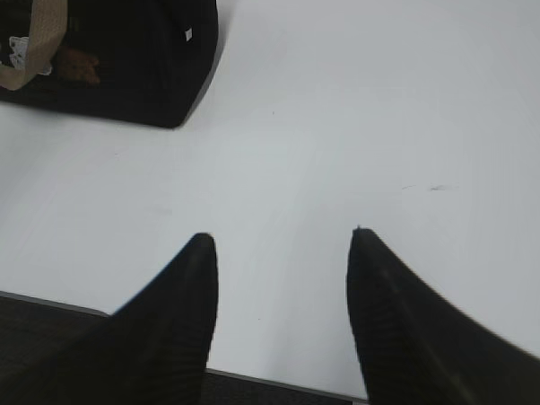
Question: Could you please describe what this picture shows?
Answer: Two dark gripper fingers reach over a mostly bare white surface, with a black item that looks like a bag with a tan strap at the top left.

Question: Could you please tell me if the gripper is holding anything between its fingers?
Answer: No, nothing is held.

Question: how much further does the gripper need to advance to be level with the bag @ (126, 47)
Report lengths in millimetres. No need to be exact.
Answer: around 311 millimeters

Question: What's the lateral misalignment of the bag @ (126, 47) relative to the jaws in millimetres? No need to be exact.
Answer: left: 135 millimeters

